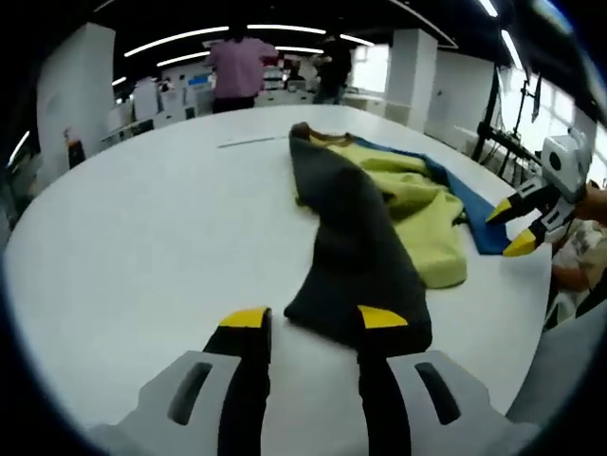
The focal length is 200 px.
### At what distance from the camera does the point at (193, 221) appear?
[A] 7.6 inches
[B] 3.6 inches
A

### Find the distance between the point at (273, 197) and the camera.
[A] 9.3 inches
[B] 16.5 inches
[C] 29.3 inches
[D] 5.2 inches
A

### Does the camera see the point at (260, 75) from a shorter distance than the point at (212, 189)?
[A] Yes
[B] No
B

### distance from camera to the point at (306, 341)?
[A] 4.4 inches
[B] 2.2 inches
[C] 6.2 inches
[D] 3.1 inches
A

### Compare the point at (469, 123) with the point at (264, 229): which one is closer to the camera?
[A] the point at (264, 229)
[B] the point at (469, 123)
A

